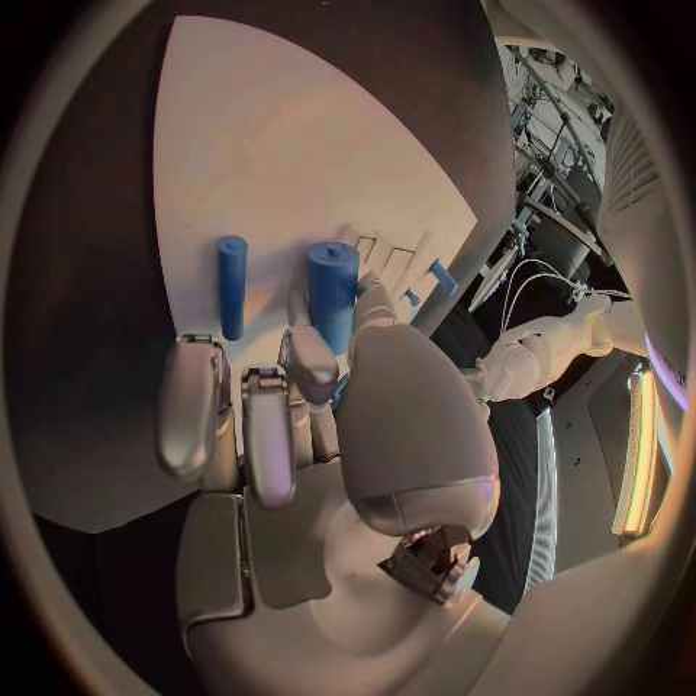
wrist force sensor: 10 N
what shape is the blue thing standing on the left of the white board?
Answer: it's a slim, upright cylinder.
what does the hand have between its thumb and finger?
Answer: it has the thicker blue cylinder between them.
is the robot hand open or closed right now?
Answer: it's partly closed, with the thumb and a finger curled in toward each other.
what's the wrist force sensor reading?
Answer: it reads 10 N.
Give me the depth of the cylinder located at <332, 286>. (in inches)
Answer: 4.3 inches.
